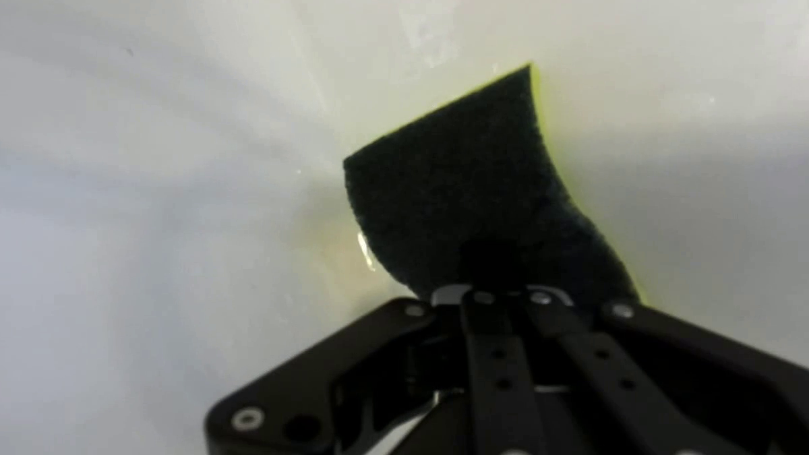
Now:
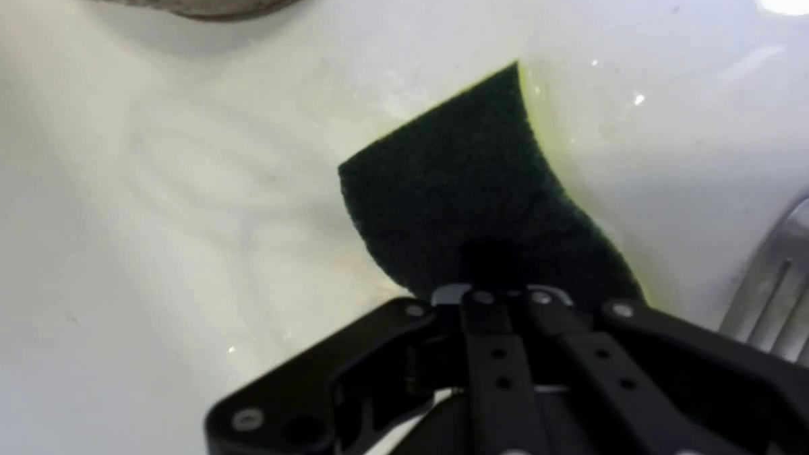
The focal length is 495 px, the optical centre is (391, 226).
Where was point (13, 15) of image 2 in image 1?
out of view
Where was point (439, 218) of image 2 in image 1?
moved
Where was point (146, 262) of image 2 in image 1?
[217, 28]
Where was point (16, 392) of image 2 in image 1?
[57, 143]
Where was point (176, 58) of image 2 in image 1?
out of view
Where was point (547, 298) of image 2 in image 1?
on the gripper
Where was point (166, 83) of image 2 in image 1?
out of view
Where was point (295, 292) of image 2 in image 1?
[393, 77]
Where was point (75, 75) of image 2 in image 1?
out of view
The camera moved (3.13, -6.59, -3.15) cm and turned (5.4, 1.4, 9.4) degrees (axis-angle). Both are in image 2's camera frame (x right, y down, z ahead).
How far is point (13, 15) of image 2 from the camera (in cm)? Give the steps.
Same point in image 1: out of view, so can't triangulate
Depth ≈ 25.0 cm
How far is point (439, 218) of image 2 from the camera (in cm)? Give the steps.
Same point in image 1: it moved, so can't triangulate
Depth ≈ 16.4 cm
